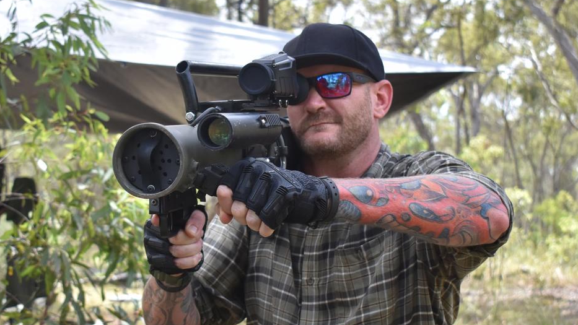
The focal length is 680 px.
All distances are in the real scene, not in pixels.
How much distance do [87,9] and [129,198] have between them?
3.30 feet

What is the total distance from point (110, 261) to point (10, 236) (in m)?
0.52

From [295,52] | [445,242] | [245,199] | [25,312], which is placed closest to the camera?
[245,199]

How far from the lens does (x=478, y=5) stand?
48.1ft

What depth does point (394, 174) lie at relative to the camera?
7.01 feet

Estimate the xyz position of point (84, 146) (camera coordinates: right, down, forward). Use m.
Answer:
(-1.11, -0.09, 3.69)

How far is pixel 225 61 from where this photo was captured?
4.59 meters

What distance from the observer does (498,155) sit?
12997 mm

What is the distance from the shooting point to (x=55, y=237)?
11.4 feet

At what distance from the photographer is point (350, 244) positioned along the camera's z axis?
2044 millimetres

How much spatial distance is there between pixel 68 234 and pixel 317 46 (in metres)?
2.18

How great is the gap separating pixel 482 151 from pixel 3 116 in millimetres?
10871

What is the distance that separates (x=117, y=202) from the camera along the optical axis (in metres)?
3.64

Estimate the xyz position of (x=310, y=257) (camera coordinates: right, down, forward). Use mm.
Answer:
(65, 288, 2068)

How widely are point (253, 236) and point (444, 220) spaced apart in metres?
0.74

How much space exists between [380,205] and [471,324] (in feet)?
14.5

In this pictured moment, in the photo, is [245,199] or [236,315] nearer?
[245,199]

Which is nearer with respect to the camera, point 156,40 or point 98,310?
point 98,310

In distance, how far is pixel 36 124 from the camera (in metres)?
3.62

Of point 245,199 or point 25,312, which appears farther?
point 25,312

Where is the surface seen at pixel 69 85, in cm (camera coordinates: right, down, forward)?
(-103, -36, 318)

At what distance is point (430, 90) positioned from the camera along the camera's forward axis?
19.2 feet

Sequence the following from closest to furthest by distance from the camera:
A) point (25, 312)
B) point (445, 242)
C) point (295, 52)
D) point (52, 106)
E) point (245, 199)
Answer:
point (245, 199), point (445, 242), point (295, 52), point (25, 312), point (52, 106)
